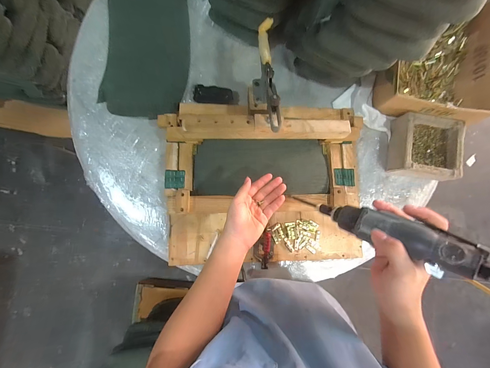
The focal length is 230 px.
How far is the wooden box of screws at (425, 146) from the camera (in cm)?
65.9
